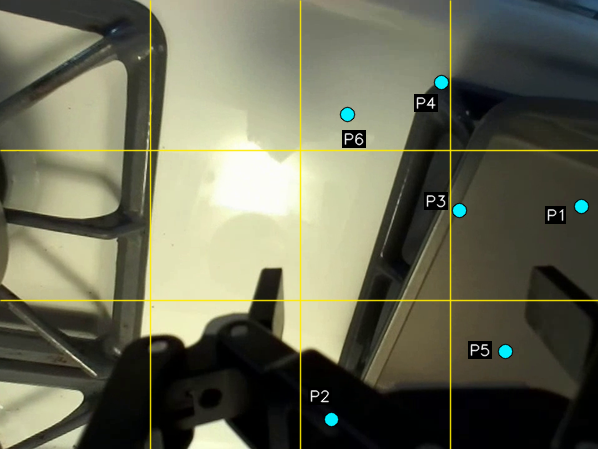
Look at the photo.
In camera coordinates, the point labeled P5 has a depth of 28.7 cm.
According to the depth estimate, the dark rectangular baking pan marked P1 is 25.1 cm from the camera.
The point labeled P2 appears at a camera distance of 8.0 cm.
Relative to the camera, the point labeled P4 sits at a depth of 26.2 cm.
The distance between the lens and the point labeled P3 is 25.1 cm.
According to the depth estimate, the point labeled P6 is 26.7 cm from the camera.
